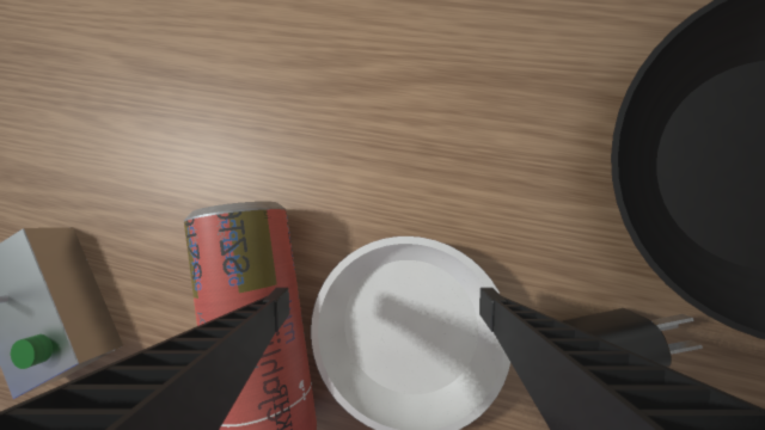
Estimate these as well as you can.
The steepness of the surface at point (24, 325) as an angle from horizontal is 0 deg.
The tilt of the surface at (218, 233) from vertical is 79 deg.
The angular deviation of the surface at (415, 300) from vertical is 90 deg.
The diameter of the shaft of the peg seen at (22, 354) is 1.7 cm.
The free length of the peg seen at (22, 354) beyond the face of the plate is 0.9 cm.
